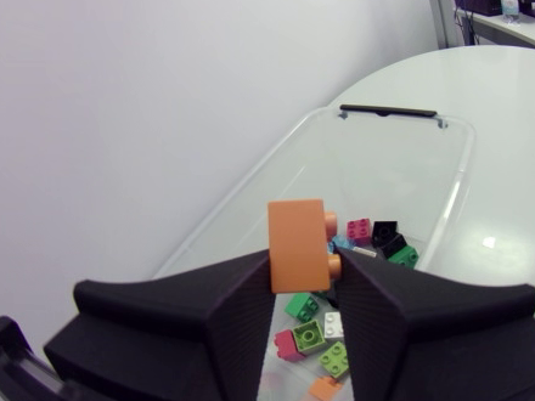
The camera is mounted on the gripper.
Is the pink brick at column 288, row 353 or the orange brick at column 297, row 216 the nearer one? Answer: the orange brick
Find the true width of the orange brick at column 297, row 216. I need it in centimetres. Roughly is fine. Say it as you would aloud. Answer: two centimetres
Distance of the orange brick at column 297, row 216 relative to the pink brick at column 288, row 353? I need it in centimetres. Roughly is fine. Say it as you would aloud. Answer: twenty-four centimetres
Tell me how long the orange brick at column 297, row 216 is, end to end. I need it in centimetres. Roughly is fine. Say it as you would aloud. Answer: three centimetres
